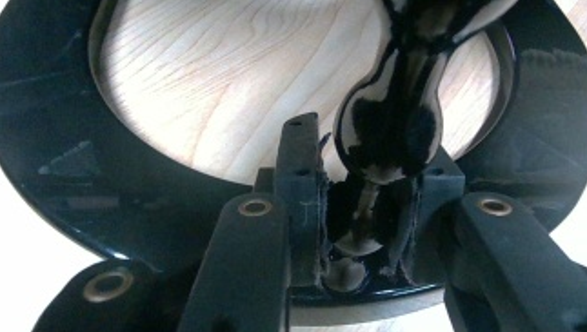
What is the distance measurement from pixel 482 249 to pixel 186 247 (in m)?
0.081

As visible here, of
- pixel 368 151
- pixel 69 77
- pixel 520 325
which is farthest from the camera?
pixel 69 77

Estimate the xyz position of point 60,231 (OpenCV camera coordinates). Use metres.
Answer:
(-0.068, 0.019, 0.121)

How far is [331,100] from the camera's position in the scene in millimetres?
176

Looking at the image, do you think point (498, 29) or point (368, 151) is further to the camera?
point (498, 29)

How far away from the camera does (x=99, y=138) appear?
0.471ft

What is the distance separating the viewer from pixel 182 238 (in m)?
0.117

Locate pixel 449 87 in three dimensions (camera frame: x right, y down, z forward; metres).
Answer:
(0.074, -0.037, 0.180)

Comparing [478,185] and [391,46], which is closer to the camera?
[391,46]

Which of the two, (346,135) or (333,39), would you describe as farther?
(333,39)

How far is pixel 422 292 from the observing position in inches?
4.06

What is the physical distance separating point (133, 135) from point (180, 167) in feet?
0.082

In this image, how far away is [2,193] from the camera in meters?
0.142

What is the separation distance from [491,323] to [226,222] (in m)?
0.050

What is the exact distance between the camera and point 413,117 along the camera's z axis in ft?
0.233

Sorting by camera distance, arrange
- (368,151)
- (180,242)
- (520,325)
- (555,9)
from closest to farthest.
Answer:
(520,325), (368,151), (180,242), (555,9)

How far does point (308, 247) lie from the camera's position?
83 mm

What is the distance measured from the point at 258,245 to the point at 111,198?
0.076 m

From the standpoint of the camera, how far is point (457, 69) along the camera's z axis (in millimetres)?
187

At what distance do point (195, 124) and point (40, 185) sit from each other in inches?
2.34

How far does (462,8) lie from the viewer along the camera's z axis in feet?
0.178

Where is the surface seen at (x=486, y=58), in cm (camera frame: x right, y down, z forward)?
(9.7, -5.4, 19.0)

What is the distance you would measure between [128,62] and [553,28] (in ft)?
0.681
